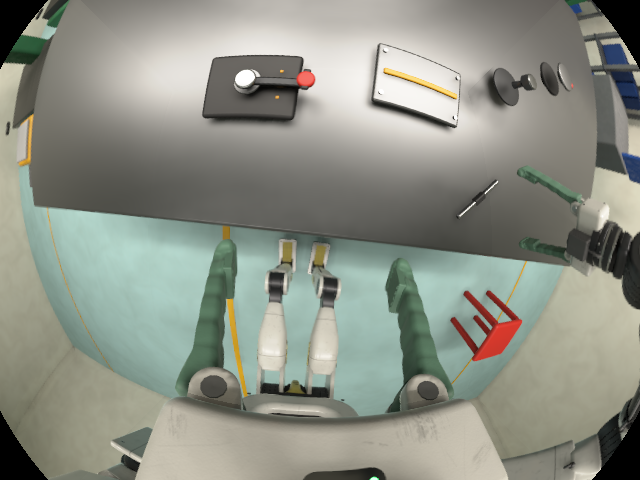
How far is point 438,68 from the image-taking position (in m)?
0.282

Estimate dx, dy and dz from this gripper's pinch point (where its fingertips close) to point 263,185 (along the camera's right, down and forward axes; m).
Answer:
(-0.097, -0.120, 0.202)

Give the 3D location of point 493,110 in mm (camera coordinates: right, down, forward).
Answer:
(397, -296, 325)

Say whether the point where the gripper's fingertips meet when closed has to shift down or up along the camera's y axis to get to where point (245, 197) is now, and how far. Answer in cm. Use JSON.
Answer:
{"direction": "up", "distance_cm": 10.0}

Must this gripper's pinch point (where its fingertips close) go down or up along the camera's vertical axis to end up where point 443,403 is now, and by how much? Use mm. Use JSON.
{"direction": "down", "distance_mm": 31}

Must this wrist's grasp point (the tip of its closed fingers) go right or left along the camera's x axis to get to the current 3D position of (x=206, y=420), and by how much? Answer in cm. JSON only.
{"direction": "left", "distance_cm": 2.4}

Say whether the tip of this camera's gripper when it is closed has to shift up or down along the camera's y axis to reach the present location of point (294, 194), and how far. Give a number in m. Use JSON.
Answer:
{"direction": "up", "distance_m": 0.104}

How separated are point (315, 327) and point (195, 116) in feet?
2.407

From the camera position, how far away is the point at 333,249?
1.359 meters

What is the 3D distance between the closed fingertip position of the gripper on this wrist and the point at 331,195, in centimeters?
23.9

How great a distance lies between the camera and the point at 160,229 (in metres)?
1.251

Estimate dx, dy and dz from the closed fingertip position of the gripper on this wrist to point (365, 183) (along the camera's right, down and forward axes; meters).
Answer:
(0.087, -0.125, 0.209)

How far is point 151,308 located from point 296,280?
141.4cm

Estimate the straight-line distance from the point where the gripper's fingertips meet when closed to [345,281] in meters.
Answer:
1.310

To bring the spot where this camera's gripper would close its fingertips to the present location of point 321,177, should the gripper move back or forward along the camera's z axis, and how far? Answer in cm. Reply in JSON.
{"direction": "forward", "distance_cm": 20.2}

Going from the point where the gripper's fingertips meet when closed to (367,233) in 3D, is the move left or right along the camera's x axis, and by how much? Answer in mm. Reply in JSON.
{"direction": "right", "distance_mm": 97}

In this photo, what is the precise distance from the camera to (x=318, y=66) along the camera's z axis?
30.2cm

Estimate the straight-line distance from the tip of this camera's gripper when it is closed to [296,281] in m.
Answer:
1.290

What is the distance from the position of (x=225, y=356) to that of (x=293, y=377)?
686 millimetres

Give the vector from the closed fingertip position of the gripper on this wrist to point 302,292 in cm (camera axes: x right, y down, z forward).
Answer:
(-11.5, 33.8, 128.9)
